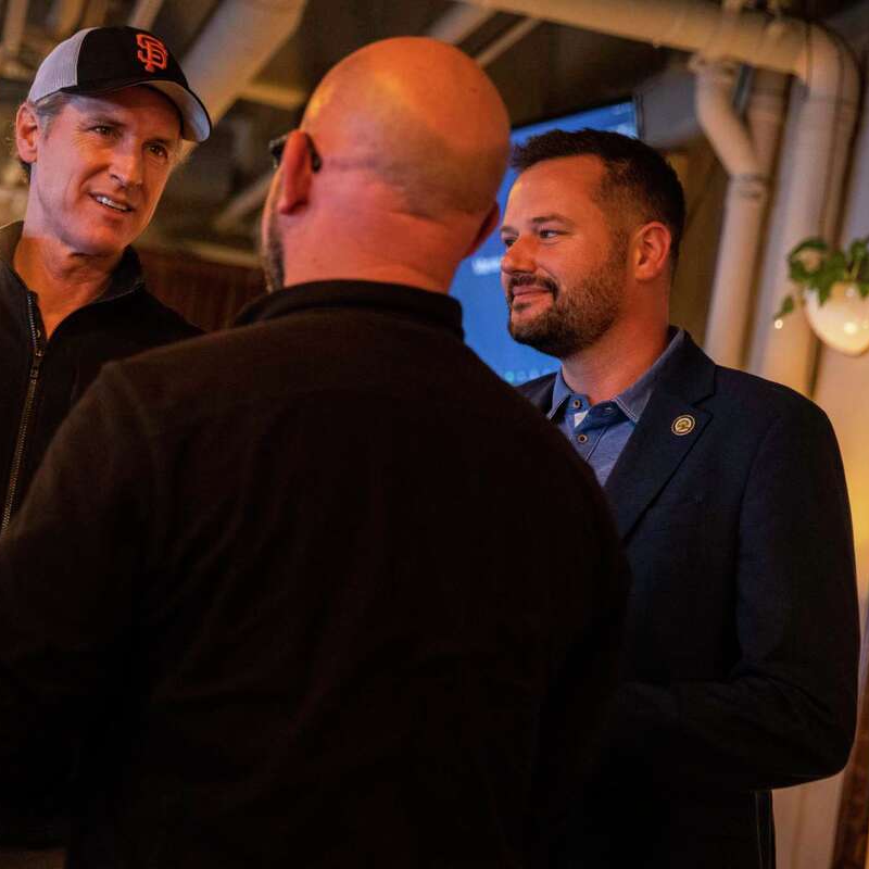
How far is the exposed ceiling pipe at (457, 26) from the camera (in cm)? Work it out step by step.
Edges: (428, 32), (494, 11)
True span ≈ 27.9 cm
Span in the image = sqrt((494 - 428)^2 + (32 - 11)^2) = 69 px
Focal length ≈ 1390 px
Distance = focal length * true span / span in the image = 1390 * 27.9 / 69 = 562.0 cm
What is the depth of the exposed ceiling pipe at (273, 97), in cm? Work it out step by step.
Edges: (243, 89), (304, 103)
True span ≈ 33.7 cm
Span in the image = sqrt((304 - 243)^2 + (103 - 89)^2) = 63 px
Distance = focal length * true span / span in the image = 1390 * 33.7 / 63 = 743.5 cm
